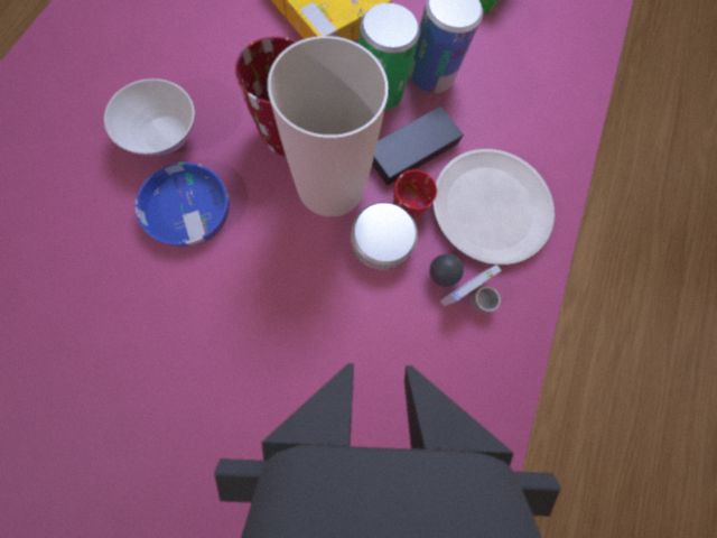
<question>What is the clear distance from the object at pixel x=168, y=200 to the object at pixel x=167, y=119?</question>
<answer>1.4 centimeters.</answer>
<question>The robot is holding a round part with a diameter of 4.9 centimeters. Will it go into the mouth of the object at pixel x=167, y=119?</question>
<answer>Yep.</answer>
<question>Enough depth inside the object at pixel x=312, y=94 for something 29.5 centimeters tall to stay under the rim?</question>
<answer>Nope.</answer>
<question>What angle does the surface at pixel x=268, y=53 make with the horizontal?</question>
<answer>90 degrees.</answer>
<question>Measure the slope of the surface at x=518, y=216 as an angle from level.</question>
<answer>0 degrees.</answer>
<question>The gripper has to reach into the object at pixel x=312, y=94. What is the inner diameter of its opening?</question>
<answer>10.0 centimeters.</answer>
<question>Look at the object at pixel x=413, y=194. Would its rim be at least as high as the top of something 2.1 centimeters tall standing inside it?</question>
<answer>Yep.</answer>
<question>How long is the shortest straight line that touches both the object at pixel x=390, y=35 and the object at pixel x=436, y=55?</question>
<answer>1.6 centimeters.</answer>
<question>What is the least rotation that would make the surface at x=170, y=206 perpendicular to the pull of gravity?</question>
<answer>0 degrees.</answer>
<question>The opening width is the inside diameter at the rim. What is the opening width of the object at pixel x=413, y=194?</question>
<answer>5.3 centimeters.</answer>
